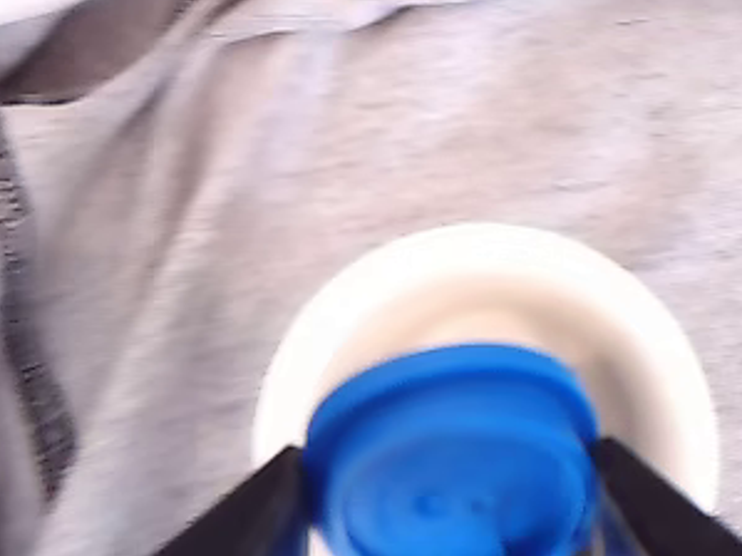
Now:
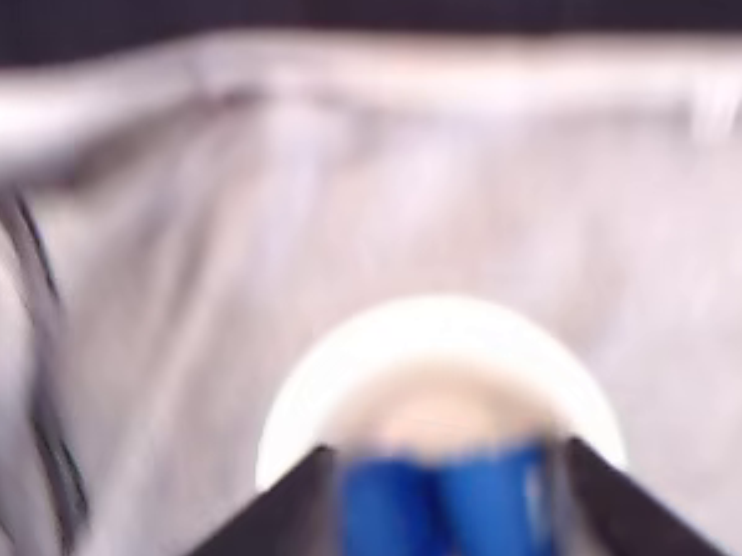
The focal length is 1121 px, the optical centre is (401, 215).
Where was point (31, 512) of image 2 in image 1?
[6, 446]
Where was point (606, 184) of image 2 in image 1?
[679, 60]
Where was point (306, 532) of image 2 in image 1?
on the gripper
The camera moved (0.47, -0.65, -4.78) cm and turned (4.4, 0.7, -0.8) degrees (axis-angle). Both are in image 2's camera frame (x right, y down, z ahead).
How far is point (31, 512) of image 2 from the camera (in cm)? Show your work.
Same point in image 1: (6, 446)
Lens distortion: small
With the camera's turn undone = (6, 446) rotated by (-4.4, -0.7, 0.8) degrees = (-21, 533)
Disparity in x = -21 - 31 = -52 px
Pixels from centre = -21 - 401 = -422 px
Depth = (focal length * move right - pixels from centre * move ahead) / disparity = (1121 * 0.47 - (-422) * (-4.78)) / (-52) = (526.87 - 2017.16) / (-52) = -1490.29 / (-52) = 28.7 cm
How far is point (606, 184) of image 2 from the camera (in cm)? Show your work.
Same point in image 1: (679, 60)
Lens distortion: small
With the camera's turn undone = (679, 60) rotated by (-4.4, -0.7, 0.8) degrees = (664, 151)
Disparity in x = 664 - 606 = 58 px
Pixels from centre = 664 - 401 = 263 px
Depth = (focal length * move right - pixels from centre * move ahead) / disparity = (1121 * 0.47 - 263 * (-4.78)) / 58 = (526.87 - (-1257.14)) / 58 = 1784.01 / 58 = 30.8 cm
